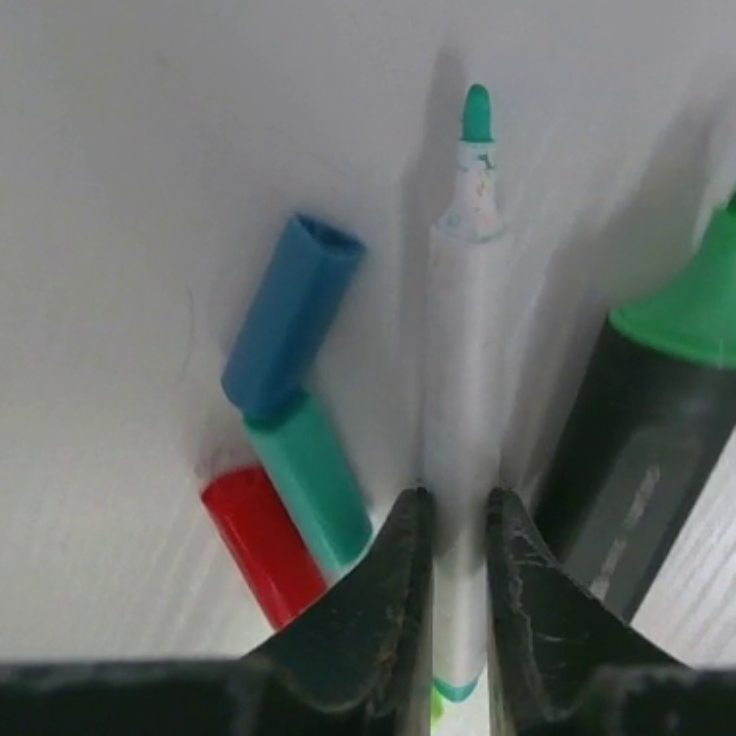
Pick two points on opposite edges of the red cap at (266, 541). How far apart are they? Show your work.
Actual size ≈ 1.1 cm
Edges: (235, 559), (294, 527)
Size in the image = √((294 - 235)² + (559 - 527)²) = 67 px
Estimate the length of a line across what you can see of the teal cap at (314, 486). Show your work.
Actual size ≈ 1.2 cm
Edges: (285, 501), (351, 468)
Size in the image = √((351 - 285)² + (501 - 468)²) = 74 px
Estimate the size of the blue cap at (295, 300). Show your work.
Actual size ≈ 3.2 cm
Edges: (243, 413), (331, 225)
Size in the image = √((331 - 243)² + (413 - 225)²) = 208 px
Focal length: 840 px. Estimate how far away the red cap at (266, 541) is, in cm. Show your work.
Distance = focal length · actual size / size in the image = 840 · 1.1 / 67 = 13.8 cm
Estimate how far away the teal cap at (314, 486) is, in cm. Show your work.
Distance = focal length · actual size / size in the image = 840 · 1.2 / 74 = 13.6 cm
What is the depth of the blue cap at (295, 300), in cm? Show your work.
Distance = focal length · actual size / size in the image = 840 · 3.2 / 208 = 12.9 cm
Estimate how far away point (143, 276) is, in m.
0.128
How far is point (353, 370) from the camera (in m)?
0.139
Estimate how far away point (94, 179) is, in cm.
12.0
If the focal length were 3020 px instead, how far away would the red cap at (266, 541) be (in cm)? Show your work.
Distance = focal length · actual size / size in the image = 3020 · 1.1 / 67 = 49.6 cm
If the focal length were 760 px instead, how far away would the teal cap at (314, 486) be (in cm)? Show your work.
Distance = focal length · actual size / size in the image = 760 · 1.2 / 74 = 12.3 cm
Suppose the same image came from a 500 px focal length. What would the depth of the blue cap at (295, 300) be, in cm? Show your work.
Distance = focal length · actual size / size in the image = 500 · 3.2 / 208 = 7.7 cm
